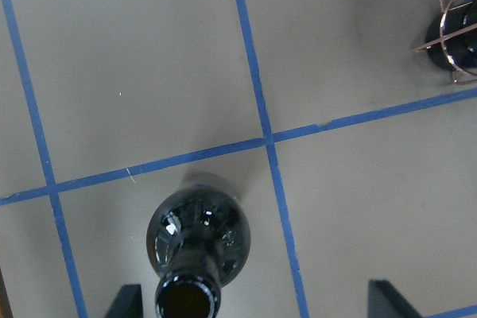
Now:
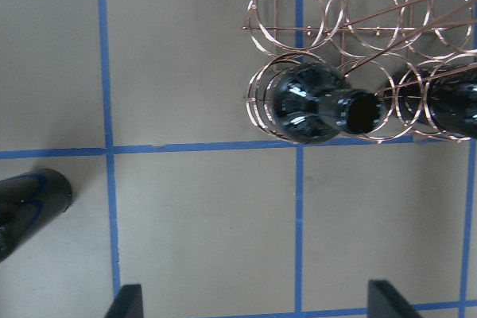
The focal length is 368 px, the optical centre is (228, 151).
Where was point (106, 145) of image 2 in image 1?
[263, 133]
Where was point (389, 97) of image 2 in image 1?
out of view
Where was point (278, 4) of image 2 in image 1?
out of view
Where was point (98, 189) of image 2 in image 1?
[262, 187]
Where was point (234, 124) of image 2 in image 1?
[407, 81]
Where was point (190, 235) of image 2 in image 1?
[378, 223]
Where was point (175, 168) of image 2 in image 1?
[347, 147]
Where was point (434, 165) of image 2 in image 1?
out of view
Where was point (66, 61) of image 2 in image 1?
[205, 46]
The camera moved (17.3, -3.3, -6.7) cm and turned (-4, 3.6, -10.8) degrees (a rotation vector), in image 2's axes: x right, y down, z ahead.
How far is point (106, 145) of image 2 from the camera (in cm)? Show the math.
Same point in image 1: (263, 133)
Lens distortion: small
Corrected for the turn = (263, 133) rotated by (4, -3.6, 10.8) degrees = (245, 112)
Disparity in x = 245 − 106 = 139 px
Pixels from centre = 245 − 228 = 17 px
Depth = (focal length × move right − pixels from centre × move ahead) ÷ disparity = (368 × 17.3 − 17 × (-6.7)) ÷ 139 = (6366.4 − (-113.9)) ÷ 139 = 6480.3 ÷ 139 = 46.6 cm
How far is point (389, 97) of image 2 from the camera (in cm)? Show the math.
Same point in image 1: out of view, so can't triangulate
Depth ≈ 44.6 cm
